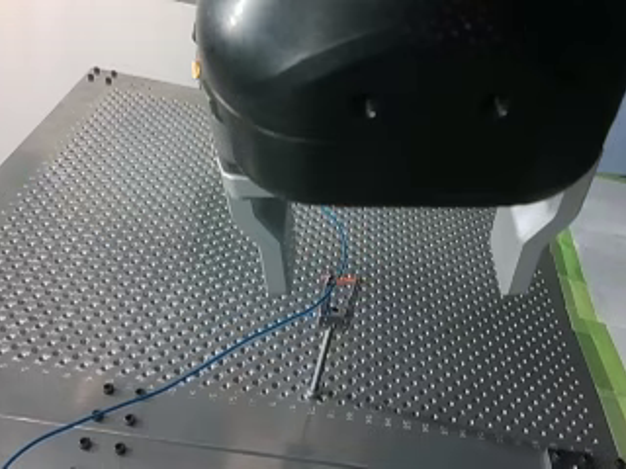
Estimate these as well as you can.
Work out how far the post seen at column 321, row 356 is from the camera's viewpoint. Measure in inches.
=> 23.0
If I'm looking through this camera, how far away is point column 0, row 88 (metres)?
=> 1.665
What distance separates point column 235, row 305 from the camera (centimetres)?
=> 69.9
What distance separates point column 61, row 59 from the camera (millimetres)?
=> 1600
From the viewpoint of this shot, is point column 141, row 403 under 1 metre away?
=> Yes.
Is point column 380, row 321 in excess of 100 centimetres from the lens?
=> No.
